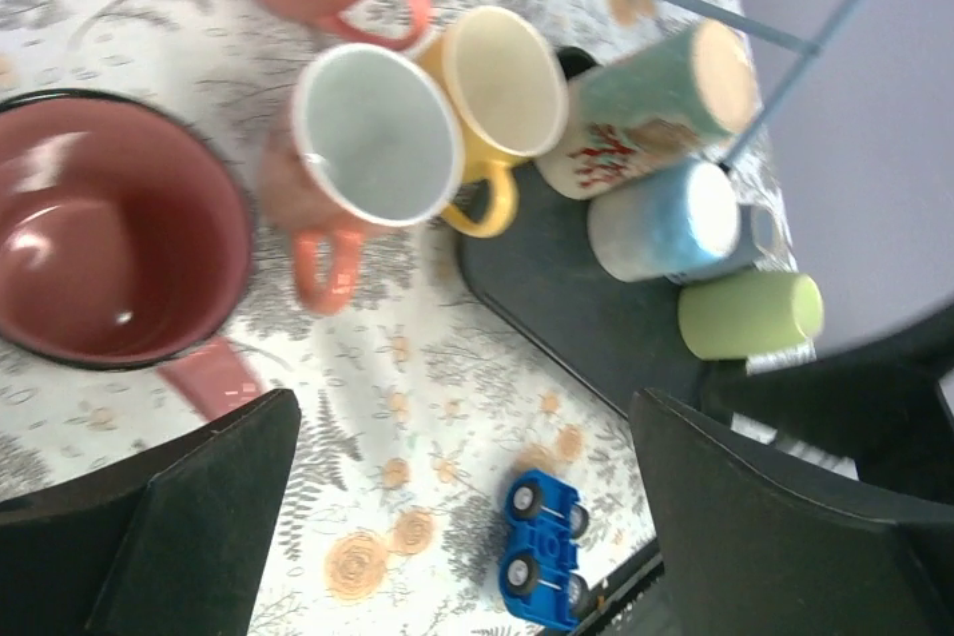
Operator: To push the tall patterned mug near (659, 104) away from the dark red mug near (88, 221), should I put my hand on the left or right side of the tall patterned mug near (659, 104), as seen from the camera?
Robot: left
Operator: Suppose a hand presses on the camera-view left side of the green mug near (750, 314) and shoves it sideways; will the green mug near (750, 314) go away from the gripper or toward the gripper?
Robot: away from the gripper
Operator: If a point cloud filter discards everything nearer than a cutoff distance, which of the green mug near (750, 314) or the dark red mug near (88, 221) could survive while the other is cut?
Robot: the green mug
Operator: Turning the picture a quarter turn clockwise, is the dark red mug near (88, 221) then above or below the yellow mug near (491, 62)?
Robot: above
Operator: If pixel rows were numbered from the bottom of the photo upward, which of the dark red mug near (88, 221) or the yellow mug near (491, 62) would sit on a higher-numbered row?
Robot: the yellow mug
